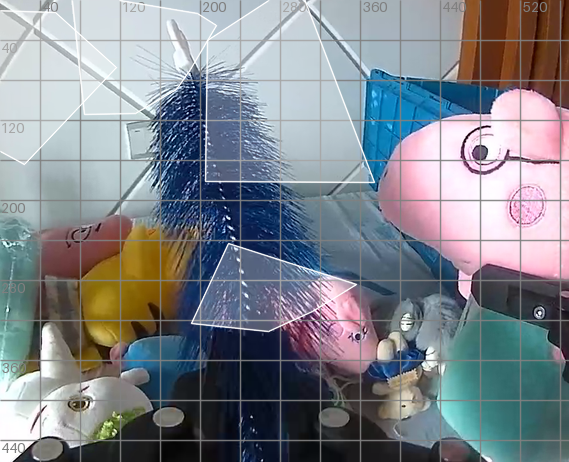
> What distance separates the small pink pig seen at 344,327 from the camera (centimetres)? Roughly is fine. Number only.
41
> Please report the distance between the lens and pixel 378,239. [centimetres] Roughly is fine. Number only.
74
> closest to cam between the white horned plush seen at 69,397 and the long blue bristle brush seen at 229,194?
long blue bristle brush
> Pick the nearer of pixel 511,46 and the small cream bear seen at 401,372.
small cream bear seen at 401,372
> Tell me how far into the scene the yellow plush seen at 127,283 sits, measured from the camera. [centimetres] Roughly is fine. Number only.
44
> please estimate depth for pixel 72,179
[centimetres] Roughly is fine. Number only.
79
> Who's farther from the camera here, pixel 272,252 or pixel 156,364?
pixel 156,364
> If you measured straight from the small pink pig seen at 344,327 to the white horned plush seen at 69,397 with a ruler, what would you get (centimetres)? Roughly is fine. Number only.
28
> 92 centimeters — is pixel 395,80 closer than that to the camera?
yes
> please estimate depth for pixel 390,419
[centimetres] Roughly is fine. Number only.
42
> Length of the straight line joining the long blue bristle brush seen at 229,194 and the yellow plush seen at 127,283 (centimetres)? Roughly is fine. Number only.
36
